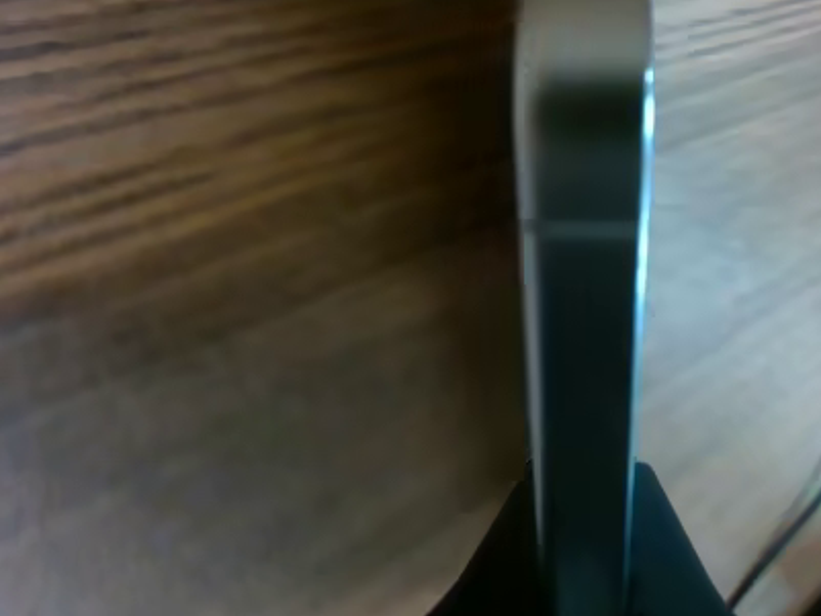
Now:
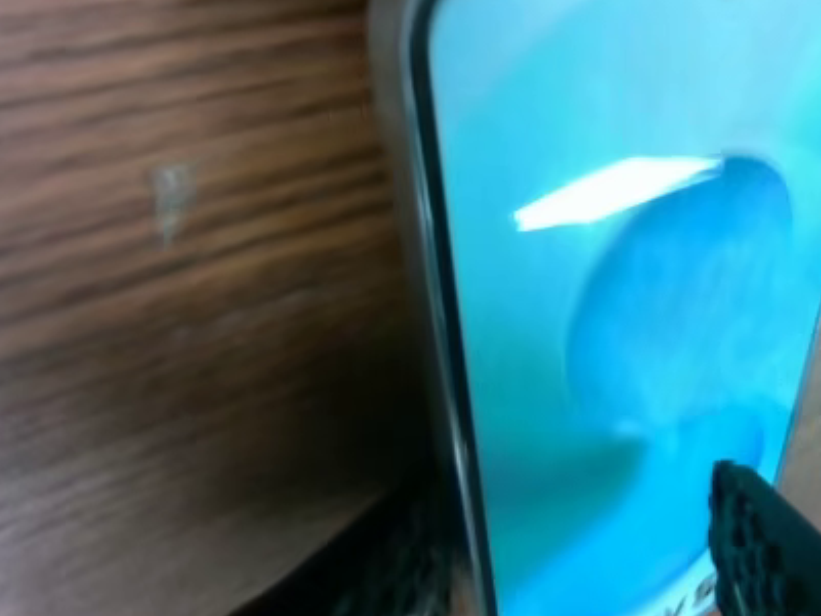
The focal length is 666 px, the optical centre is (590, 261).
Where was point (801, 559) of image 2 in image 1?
on the gripper
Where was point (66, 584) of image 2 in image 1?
out of view
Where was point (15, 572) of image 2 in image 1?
out of view
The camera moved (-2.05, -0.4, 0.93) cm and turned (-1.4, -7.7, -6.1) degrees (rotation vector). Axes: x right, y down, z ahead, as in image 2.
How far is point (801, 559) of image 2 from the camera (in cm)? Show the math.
Same point in image 1: it moves with the camera, so can't triangulate
Depth by eye ~ 6.6 cm
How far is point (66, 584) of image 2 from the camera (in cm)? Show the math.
Same point in image 1: out of view, so can't triangulate
Depth by eye ~ 7.5 cm
